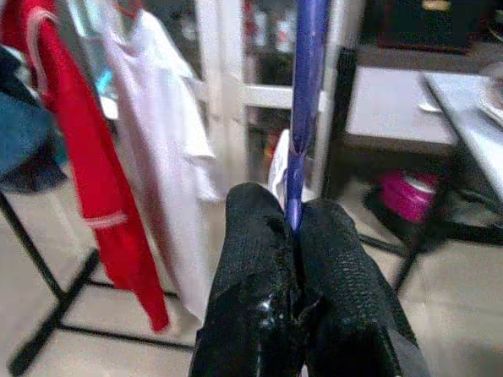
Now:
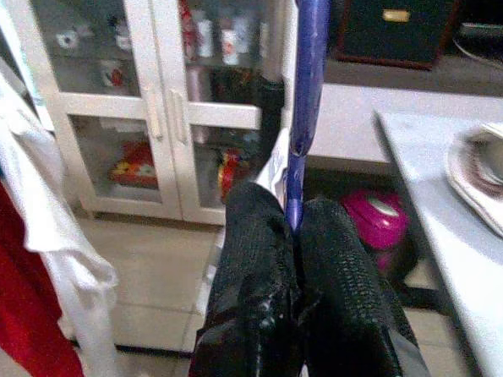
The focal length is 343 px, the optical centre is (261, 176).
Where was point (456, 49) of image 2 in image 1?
[491, 35]
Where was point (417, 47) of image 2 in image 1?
[453, 33]
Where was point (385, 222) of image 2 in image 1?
[420, 198]
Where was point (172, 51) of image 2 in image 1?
[233, 39]
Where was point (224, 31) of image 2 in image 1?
[279, 22]
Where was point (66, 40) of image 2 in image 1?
hidden
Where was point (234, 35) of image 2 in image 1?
[288, 25]
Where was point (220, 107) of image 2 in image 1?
[271, 90]
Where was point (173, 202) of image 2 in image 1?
[224, 178]
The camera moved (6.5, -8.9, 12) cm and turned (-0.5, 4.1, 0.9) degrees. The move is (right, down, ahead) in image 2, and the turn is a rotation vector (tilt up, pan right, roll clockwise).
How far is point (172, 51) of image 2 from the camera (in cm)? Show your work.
Same point in image 1: (233, 39)
Lens distortion: small
Corrected for the turn = (233, 39) rotated by (0.5, -4.1, -0.9) degrees = (206, 35)
Parallax in x = 206 - 172 = 34 px
Pixels from centre = 206 - 261 = -55 px
Depth = (focal length · move right - pixels from centre · move ahead) / parallax = (343 · 6.5 - (-55) · 12) / 34 = (2229.5 - (-660)) / 34 = 2889.5 / 34 = 85.0 cm
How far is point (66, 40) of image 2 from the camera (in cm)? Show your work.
Same point in image 1: hidden, so can't triangulate
Depth by eye ≈ 94.3 cm
